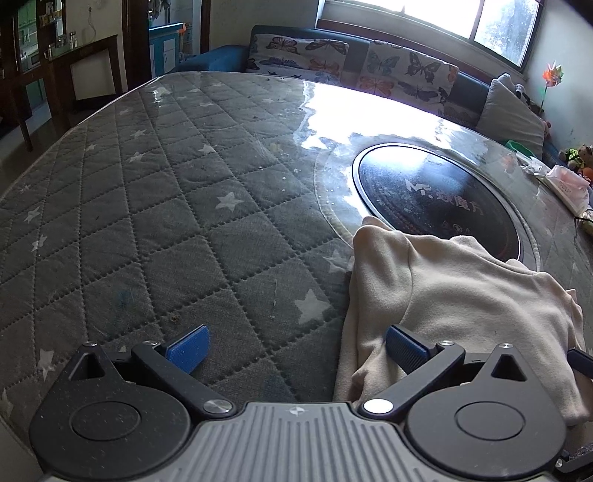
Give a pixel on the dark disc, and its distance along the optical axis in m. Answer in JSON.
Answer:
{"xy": [437, 200], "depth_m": 0.284}

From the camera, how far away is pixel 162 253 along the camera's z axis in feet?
0.611

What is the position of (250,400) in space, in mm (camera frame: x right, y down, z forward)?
(-26, 77, 135)

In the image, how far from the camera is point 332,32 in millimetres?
1380

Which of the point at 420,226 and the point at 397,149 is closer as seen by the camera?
the point at 420,226

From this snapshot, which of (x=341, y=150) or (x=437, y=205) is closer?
(x=437, y=205)

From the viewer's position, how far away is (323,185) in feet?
0.851

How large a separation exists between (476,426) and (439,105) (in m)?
1.938

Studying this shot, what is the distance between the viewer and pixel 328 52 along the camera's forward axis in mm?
1341

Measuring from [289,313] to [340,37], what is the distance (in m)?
1.875

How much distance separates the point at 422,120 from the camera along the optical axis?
17.80 inches

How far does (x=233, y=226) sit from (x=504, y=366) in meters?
0.198

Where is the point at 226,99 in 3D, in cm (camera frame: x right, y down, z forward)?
(-11.9, -26.3, 38.6)

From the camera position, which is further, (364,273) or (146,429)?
(364,273)

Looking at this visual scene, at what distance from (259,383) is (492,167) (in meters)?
0.507

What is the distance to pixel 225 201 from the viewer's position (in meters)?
0.229

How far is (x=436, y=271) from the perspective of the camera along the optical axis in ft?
0.608

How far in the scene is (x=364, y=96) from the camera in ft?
1.595
